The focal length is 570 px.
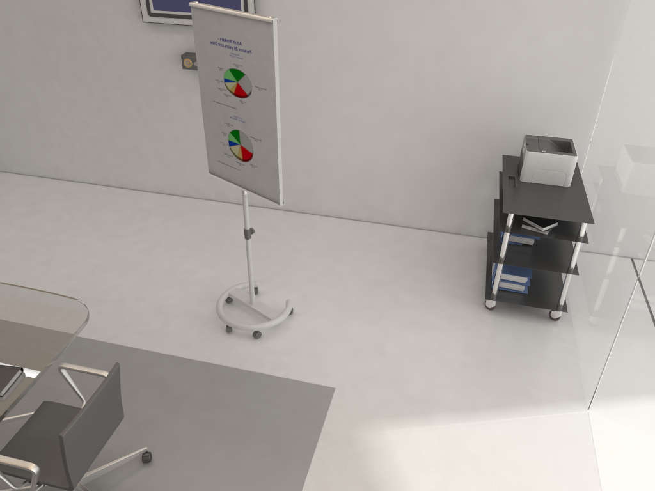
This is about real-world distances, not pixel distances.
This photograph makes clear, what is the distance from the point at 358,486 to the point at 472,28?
10.7 feet

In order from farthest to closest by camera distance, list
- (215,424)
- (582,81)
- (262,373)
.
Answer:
(582,81), (262,373), (215,424)

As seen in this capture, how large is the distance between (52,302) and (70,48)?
3.05 m

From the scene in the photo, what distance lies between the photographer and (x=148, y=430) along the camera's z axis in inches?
128

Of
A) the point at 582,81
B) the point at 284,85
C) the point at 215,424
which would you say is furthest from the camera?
the point at 284,85

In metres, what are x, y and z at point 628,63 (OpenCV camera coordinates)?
(1.94, -1.17, 3.66)

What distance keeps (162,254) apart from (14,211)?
1723 millimetres

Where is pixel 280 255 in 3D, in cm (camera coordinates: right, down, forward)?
(-40, 8, 481)

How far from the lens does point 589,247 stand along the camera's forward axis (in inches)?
156

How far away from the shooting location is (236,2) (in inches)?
177

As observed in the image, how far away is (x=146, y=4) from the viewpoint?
4689 millimetres

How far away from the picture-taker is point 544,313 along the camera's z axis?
419 centimetres

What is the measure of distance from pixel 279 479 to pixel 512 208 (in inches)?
88.4

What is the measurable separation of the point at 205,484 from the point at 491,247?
2931 millimetres

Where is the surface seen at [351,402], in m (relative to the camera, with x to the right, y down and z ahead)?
(0.15, 0.96, 3.45)

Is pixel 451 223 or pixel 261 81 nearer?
pixel 261 81

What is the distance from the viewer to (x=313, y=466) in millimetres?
3071

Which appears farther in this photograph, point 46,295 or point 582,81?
point 582,81

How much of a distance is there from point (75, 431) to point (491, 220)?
3.76 metres

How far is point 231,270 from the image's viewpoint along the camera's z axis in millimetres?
4618

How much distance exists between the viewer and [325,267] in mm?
4664

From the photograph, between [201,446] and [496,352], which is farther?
[496,352]

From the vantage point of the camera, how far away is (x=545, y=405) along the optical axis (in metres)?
3.45
